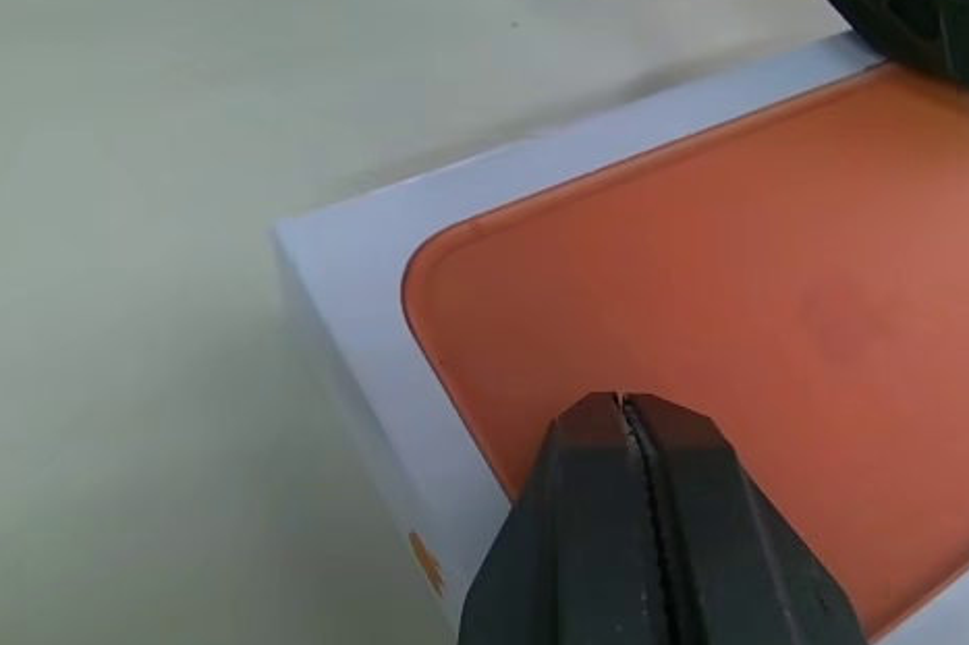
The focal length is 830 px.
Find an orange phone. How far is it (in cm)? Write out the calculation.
Position in the image: (924, 293)
Opposite edges: (768, 110), (946, 584)
Apparent size = √((946 - 768)² + (584 - 110)²) = 506 px
Actual size ≈ 7.6 cm
Depth = focal length · actual size / apparent size = 830 · 7.6 / 506 = 12.5 cm
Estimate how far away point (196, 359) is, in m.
0.123
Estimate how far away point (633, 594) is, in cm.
6.2
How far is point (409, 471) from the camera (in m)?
0.093
